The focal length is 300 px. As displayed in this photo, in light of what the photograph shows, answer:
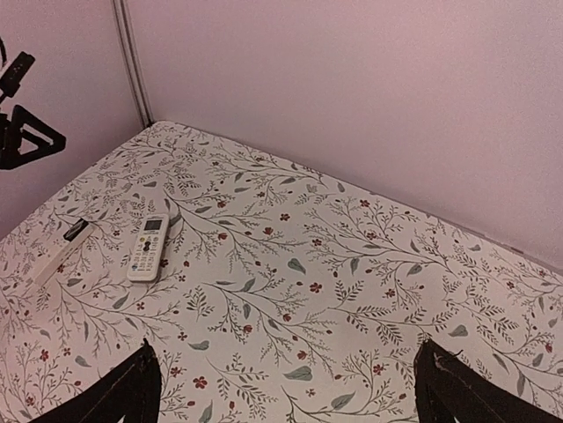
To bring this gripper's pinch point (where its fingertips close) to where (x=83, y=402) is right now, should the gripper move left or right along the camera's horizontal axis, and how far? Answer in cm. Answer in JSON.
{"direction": "left", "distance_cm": 5.3}

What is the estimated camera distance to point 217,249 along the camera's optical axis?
0.458 m

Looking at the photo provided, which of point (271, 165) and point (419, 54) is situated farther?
point (271, 165)

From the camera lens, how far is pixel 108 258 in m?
0.443

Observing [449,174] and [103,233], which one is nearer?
[449,174]

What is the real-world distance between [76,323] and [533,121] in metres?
0.737

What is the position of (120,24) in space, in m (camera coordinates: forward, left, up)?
(0.583, 0.413, 0.469)

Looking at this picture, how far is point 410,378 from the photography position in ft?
1.005

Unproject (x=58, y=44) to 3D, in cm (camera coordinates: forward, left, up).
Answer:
(47.9, 51.2, 37.7)

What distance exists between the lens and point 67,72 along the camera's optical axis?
1.743 ft

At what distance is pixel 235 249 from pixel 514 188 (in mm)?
468

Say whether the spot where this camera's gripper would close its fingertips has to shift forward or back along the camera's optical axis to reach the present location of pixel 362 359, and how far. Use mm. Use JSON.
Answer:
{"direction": "forward", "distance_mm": 236}

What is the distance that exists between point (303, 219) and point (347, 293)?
15.1cm

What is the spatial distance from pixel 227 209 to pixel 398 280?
30.7 cm

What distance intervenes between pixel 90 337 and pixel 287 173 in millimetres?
453

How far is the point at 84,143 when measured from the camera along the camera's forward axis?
2.147 feet

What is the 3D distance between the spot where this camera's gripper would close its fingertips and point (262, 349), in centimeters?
28.0

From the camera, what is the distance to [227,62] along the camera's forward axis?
1.791 feet

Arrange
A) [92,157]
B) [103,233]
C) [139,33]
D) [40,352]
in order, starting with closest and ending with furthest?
[40,352]
[103,233]
[139,33]
[92,157]

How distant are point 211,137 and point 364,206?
0.396m

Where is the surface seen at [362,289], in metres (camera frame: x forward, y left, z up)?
(0.401, -0.112, -0.112)

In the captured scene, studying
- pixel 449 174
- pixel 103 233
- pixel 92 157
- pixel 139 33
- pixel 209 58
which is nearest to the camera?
pixel 449 174

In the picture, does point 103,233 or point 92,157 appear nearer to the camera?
point 103,233

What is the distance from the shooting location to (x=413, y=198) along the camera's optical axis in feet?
1.704

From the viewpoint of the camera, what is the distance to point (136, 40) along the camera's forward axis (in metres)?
0.629

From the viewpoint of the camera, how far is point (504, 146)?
0.365 metres

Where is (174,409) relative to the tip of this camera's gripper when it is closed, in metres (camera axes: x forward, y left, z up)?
(0.192, 0.129, -0.183)
